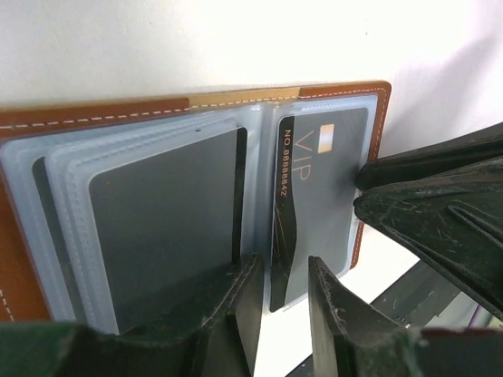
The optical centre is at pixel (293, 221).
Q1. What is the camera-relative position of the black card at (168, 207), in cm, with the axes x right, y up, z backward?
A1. -3.8, 0.4, -10.7

